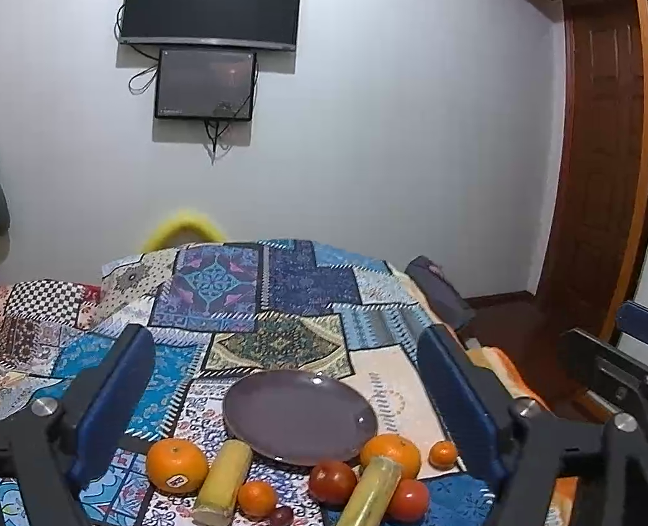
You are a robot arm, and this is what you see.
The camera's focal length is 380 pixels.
**Question:** What distance is pixel [94, 41] from the camera at (metres)? Return JSON.
**Answer:** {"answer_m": 1.167}

**Question:** checking depth order, pixel [532, 331] or pixel [346, 347] nearer the camera? Return JSON.
**Answer:** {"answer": "pixel [346, 347]"}

**Question:** What distance is pixel [288, 426] from the camera at (metres)? Return JSON.
**Answer:** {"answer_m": 0.444}

**Question:** I'd like the distance from the camera to pixel [590, 149]. [metres] Return JSON.
**Answer:** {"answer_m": 1.767}

